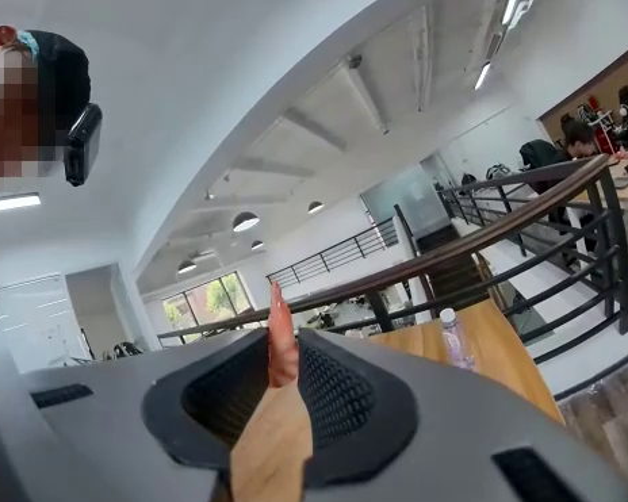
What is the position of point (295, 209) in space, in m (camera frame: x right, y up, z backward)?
(-0.625, 1.468, -7.017)

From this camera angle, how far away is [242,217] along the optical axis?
3.158 m

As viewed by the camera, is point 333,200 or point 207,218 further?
point 333,200

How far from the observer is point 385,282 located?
36.20 inches

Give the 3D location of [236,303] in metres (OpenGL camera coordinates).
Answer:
(-2.567, -1.813, -6.477)

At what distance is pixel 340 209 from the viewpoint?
6688mm

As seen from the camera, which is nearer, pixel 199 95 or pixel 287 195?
pixel 199 95

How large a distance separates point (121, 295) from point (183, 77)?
3.268m

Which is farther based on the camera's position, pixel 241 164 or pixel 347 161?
pixel 347 161

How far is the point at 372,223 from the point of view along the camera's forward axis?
256.15 inches

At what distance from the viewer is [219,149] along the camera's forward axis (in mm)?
1107

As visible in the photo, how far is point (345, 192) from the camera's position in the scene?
21.332 feet

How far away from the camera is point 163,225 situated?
5.457ft

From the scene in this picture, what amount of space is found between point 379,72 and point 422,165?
3.868 metres

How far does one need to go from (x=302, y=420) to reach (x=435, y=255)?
2.565 ft

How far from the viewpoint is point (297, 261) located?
7257 mm

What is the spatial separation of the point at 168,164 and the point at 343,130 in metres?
4.440
